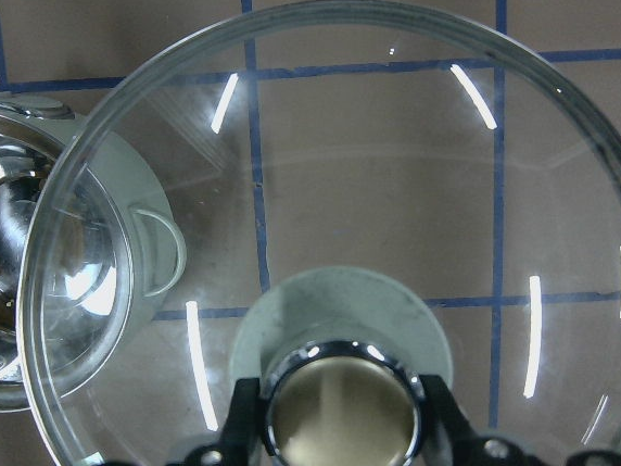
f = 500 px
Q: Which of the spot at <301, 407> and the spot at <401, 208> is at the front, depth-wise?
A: spot at <301, 407>
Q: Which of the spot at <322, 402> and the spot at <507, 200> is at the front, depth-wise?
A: spot at <322, 402>
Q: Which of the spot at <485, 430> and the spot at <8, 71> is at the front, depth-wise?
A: spot at <8, 71>
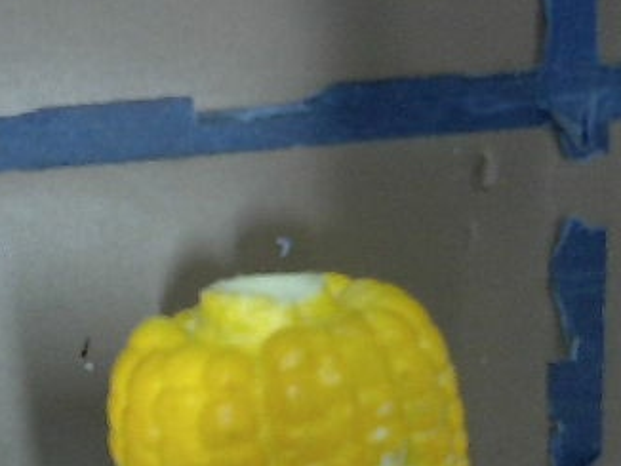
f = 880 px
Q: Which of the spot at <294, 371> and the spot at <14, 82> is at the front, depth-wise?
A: spot at <294, 371>
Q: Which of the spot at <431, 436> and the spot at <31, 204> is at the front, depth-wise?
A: spot at <431, 436>
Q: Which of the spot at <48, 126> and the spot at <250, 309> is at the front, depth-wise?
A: spot at <250, 309>
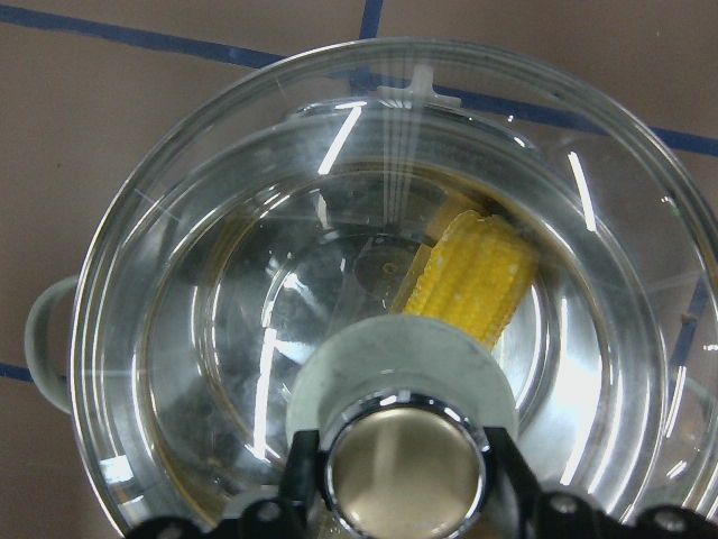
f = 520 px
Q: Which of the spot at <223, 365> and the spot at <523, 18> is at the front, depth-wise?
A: spot at <223, 365>
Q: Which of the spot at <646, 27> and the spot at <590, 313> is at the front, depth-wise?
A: spot at <590, 313>
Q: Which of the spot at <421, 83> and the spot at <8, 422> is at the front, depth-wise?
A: spot at <421, 83>
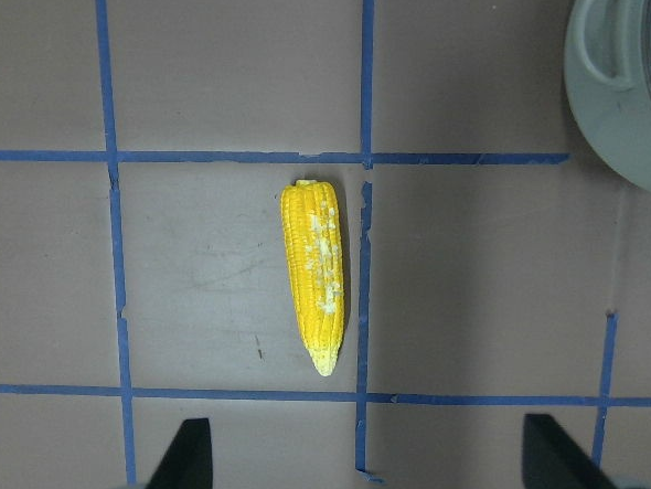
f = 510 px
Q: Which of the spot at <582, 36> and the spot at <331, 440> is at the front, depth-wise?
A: spot at <582, 36>
